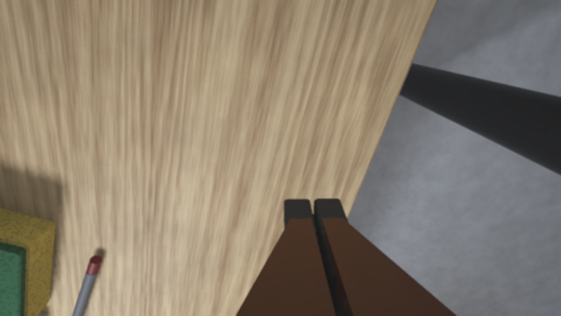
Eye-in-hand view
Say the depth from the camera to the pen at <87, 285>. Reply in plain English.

Along the camera's viewing axis, the pen at <87, 285> is 9.0in out.

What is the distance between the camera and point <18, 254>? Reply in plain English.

Along the camera's viewing axis, point <18, 254> is 7.1in out.

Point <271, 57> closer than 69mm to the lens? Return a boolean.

false

